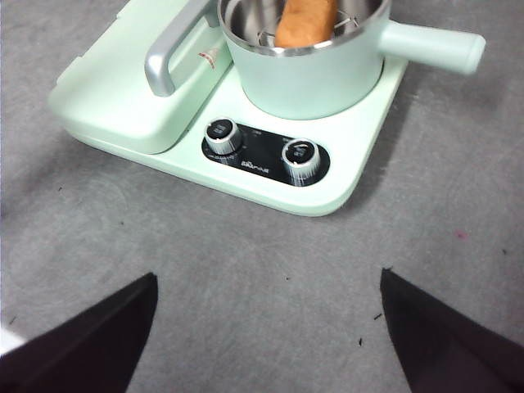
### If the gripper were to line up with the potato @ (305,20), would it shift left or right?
right

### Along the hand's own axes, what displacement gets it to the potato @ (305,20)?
right: 32 millimetres, up: 97 millimetres, forward: 255 millimetres

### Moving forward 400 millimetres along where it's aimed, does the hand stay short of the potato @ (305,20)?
no

